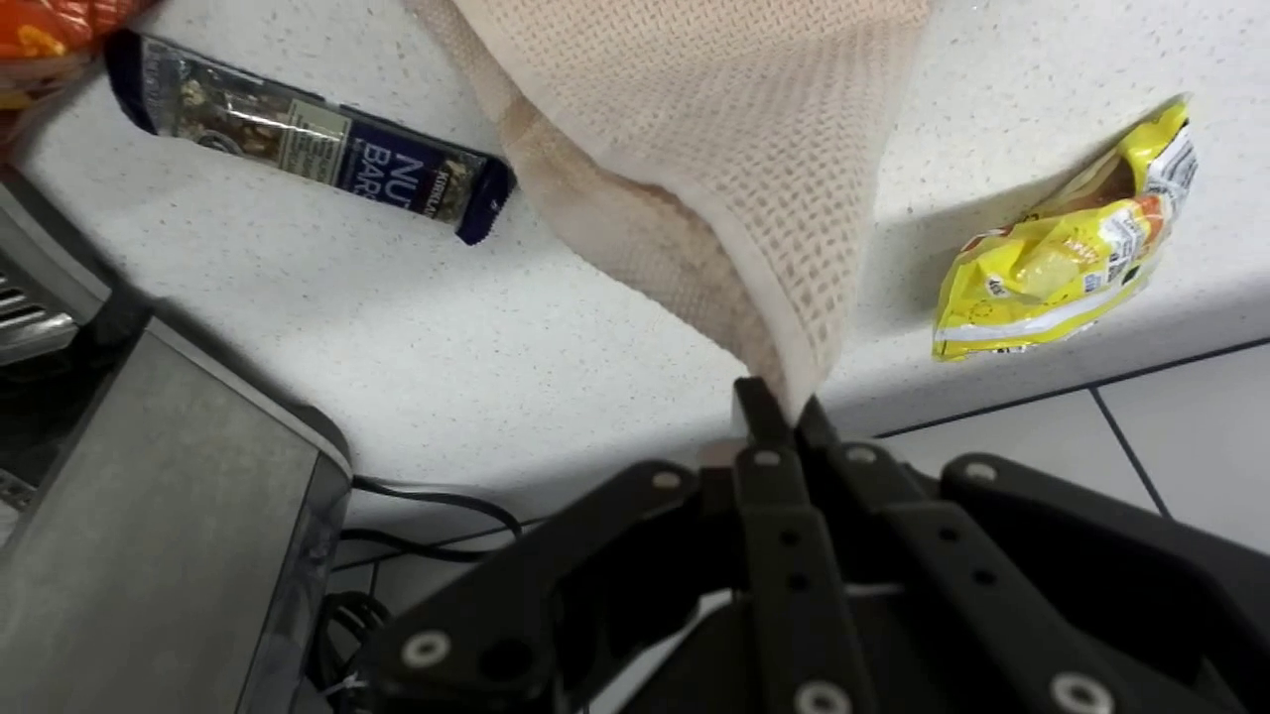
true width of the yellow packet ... 0.064 m
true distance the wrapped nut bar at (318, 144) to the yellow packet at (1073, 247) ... 0.331 m
